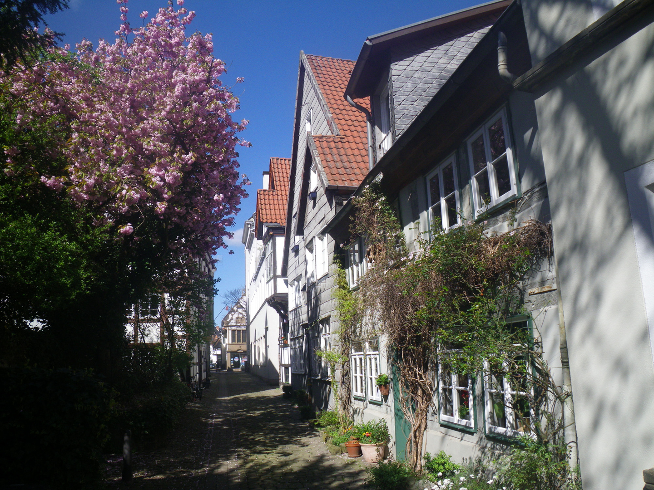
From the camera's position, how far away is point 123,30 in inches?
428

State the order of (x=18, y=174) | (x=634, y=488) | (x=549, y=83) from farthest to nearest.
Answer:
(x=18, y=174) → (x=549, y=83) → (x=634, y=488)

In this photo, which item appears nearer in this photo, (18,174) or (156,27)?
(18,174)

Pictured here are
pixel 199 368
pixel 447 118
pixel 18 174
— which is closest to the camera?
pixel 447 118

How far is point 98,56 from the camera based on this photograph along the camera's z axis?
35.1ft

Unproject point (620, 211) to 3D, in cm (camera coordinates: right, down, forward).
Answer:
(213, -25, 354)

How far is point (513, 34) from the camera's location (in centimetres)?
530

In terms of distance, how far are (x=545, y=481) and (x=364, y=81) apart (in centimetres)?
851

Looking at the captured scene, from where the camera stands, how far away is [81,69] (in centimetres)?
1025

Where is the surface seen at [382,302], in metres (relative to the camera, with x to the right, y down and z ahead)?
(0.89, 0.93, 7.86)

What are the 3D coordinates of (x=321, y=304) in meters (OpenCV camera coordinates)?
(-0.16, 1.70, 13.97)

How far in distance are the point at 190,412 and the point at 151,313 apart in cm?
475

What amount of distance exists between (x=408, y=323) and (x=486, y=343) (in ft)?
8.22

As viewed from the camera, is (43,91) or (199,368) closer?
(43,91)

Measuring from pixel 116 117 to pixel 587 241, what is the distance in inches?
355

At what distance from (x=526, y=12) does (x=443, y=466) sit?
547 cm

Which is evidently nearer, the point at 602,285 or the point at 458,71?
the point at 602,285

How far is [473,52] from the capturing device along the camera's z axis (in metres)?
5.56

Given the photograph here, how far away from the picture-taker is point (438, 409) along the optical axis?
722 cm

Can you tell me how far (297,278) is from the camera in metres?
17.9

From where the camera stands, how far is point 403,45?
388 inches

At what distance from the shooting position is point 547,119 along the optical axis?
433 cm

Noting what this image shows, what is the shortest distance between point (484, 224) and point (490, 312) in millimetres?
1057
